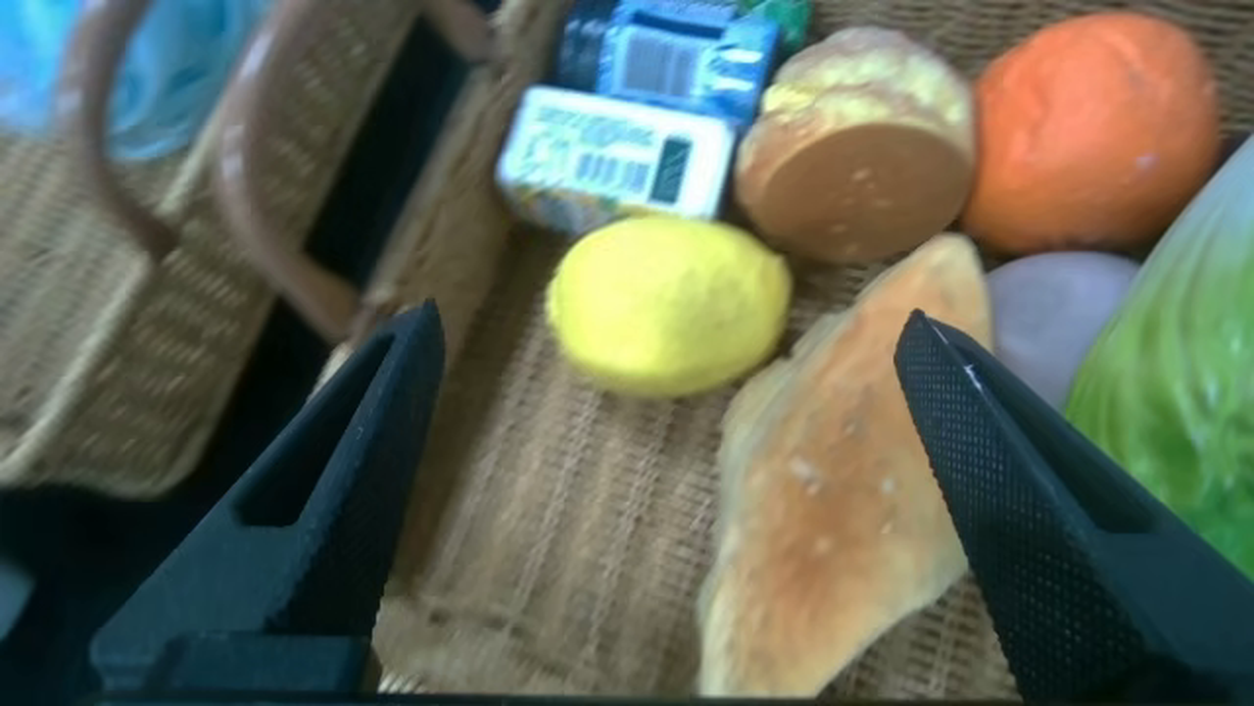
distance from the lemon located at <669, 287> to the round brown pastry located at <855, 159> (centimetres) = 6.9
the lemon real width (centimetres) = 7.7
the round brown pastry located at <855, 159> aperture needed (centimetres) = 7.1
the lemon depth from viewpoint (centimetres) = 19.2
